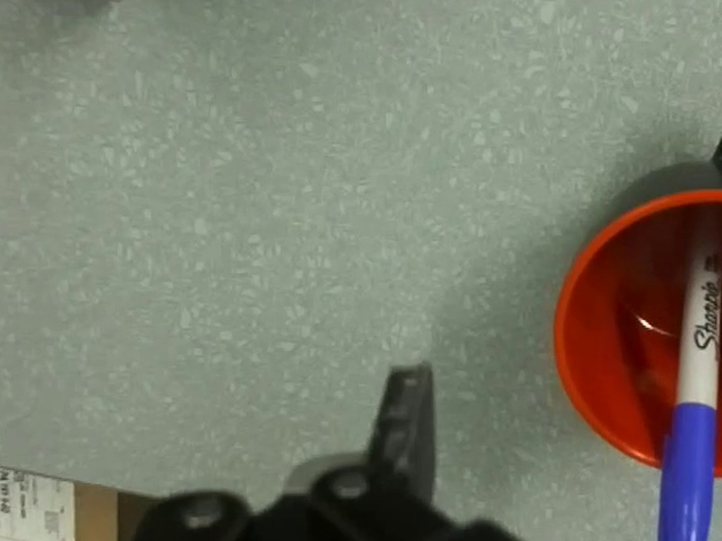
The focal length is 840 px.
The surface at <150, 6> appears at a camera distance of 34.9 centimetres.
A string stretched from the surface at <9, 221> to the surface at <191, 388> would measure 10.8 centimetres.
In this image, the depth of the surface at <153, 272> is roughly 38.9 centimetres.
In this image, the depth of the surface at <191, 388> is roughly 40.4 centimetres.
